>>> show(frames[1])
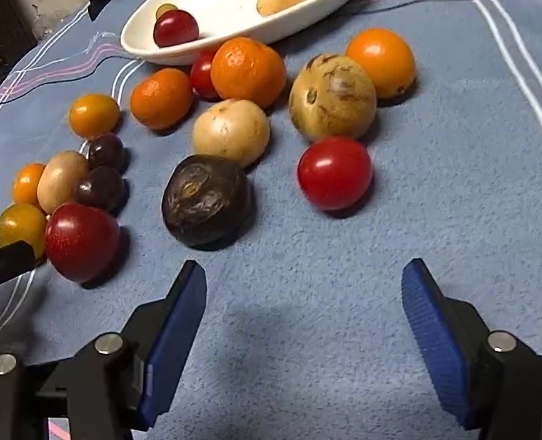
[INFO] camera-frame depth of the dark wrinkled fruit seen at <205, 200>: 166mm.
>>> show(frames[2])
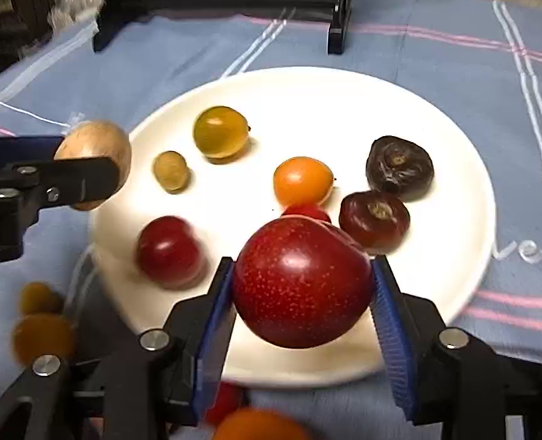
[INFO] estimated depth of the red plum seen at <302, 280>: 99mm.
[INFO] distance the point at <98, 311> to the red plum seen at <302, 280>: 172mm.
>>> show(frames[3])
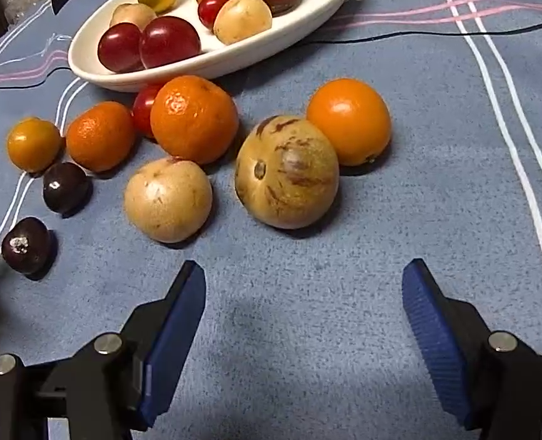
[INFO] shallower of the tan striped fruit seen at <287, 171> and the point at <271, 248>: The tan striped fruit seen at <287, 171>.
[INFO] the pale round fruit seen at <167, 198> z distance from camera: 158mm.
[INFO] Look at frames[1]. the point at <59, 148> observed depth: 299mm.
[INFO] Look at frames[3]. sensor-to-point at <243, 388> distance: 130mm.
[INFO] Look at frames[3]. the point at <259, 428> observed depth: 120mm.
